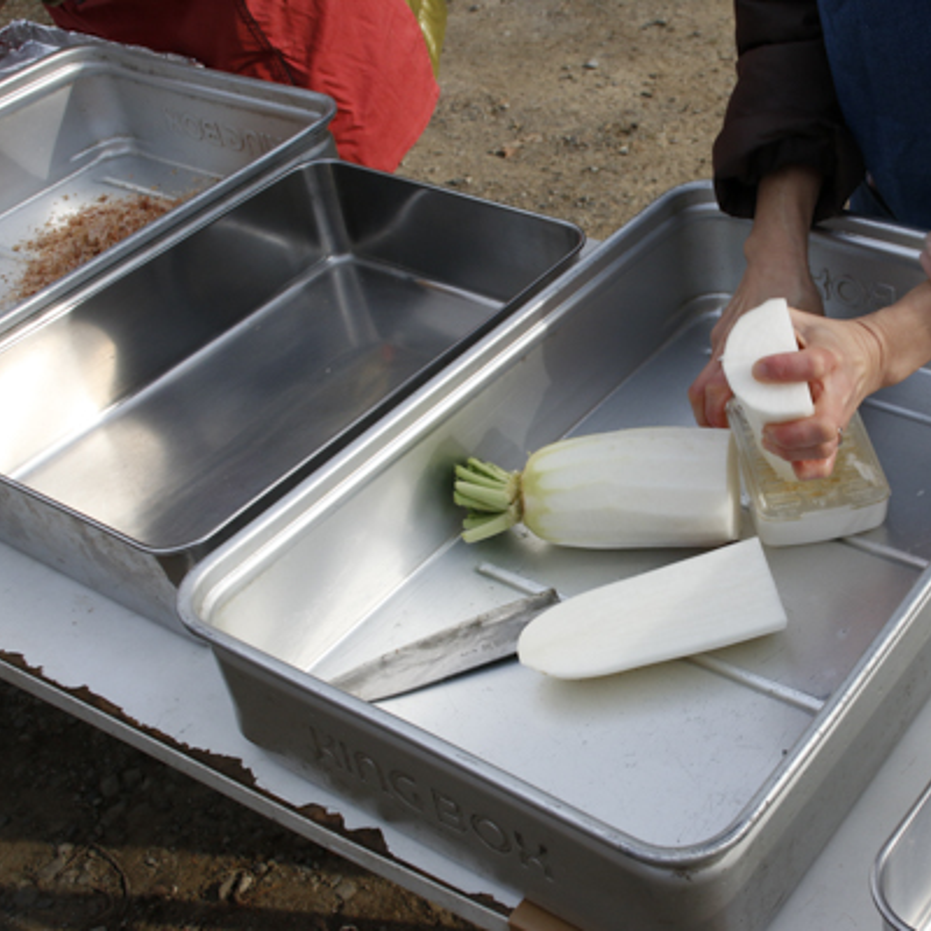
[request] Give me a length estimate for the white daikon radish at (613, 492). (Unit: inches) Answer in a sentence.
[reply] The overall length of the white daikon radish at (613, 492) works out to 7.8 in.
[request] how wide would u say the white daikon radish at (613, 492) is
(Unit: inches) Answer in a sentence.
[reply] Edge to edge, the white daikon radish at (613, 492) spans 3.2 in.
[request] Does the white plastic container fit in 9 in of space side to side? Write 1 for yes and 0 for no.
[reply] 1
